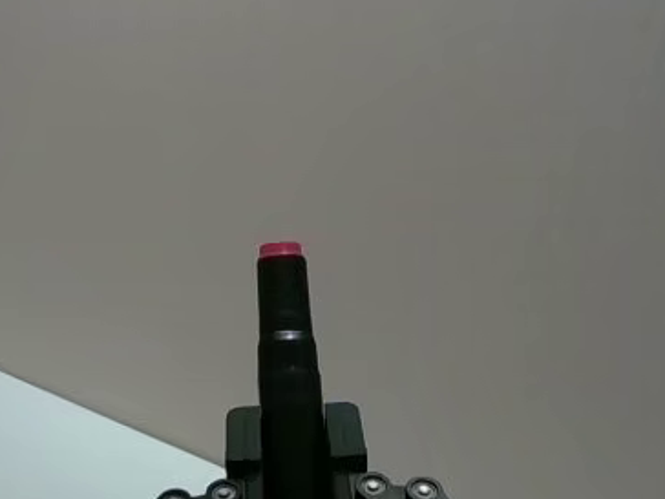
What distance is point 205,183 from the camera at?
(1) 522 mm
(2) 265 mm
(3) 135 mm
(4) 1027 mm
(1) 522 mm
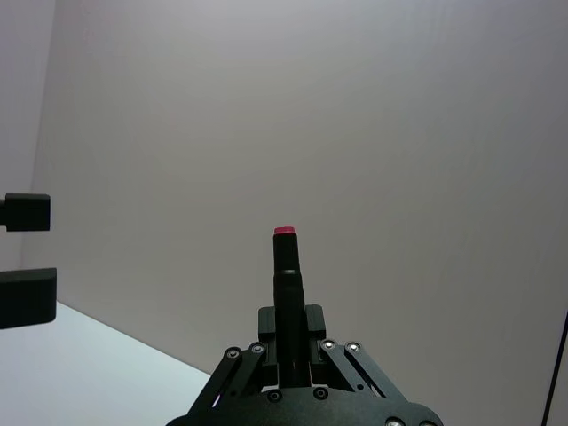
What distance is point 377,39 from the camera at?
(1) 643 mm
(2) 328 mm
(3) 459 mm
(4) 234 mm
(3) 459 mm
